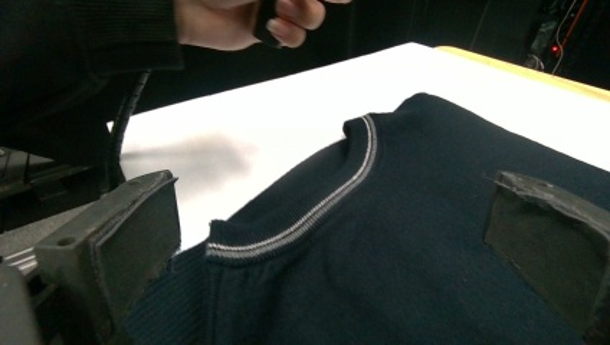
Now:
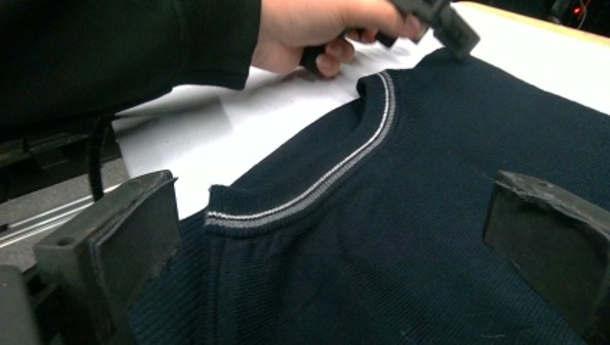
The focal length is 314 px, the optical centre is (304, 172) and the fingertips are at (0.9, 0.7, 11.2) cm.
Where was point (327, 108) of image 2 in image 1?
[316, 148]
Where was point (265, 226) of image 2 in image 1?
[258, 256]
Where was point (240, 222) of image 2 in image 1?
[236, 253]
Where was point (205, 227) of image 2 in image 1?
[205, 257]
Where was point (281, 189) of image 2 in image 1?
[273, 222]
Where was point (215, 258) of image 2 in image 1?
[214, 284]
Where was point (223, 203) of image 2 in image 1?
[222, 236]
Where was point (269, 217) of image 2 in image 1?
[262, 248]
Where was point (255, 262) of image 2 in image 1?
[249, 288]
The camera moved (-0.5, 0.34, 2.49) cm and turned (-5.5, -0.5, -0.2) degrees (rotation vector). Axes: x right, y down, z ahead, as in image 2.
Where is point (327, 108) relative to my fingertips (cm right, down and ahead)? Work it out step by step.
In image 1: (316, 148)
Lens distortion: small
Corrected for the turn = (316, 148) rotated by (5.5, 0.5, 0.2) degrees = (319, 117)
Shift in y = 117 - 108 = 9 px, too small to triangulate
Depth by eye ≈ 27.5 cm
Right of the camera = (x - centre x) · depth / focal length = (327 - 304) · 27.5 / 314 = 2.0 cm
Down from the camera = (y - centre y) · depth / focal length = (108 - 172) · 27.5 / 314 = -5.6 cm
From the fingertips = (right, down, depth) - fingertips = (2.0, -5.6, 27.5) - (0.9, 0.7, 11.2) = (1.1, -6.3, 16.3) cm
Is that point where the fingertips would close? no
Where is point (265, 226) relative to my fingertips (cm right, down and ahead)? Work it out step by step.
In image 1: (258, 256)
Lens distortion: small
Corrected for the turn = (258, 256) rotated by (5.5, 0.5, 0.2) degrees = (261, 224)
Shift in x = 261 - 265 = -4 px, too small to triangulate
Depth by eye ≈ 15.1 cm
Right of the camera = (x - centre x) · depth / focal length = (265 - 304) · 15.1 / 314 = -1.9 cm
Down from the camera = (y - centre y) · depth / focal length = (226 - 172) · 15.1 / 314 = 2.6 cm
From the fingertips = (right, down, depth) - fingertips = (-1.9, 2.6, 15.1) - (0.9, 0.7, 11.2) = (-2.8, 1.9, 3.9) cm
Is that point where the fingertips would close? no
